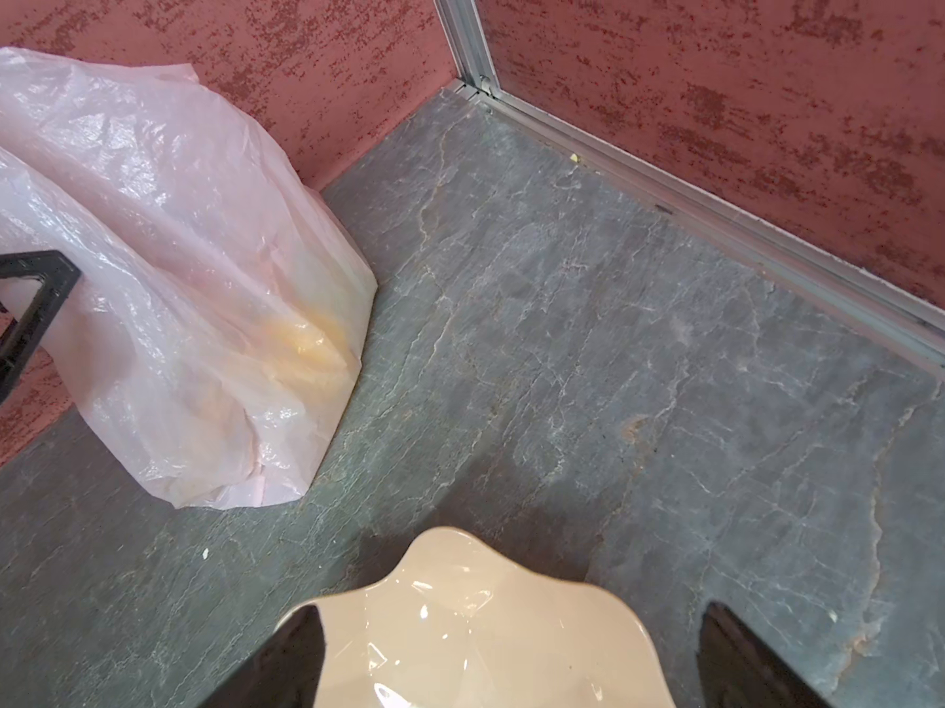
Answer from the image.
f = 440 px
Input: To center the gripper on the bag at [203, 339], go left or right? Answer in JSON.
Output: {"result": "left"}
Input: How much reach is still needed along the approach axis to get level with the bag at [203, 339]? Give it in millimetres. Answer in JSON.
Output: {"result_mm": 178}
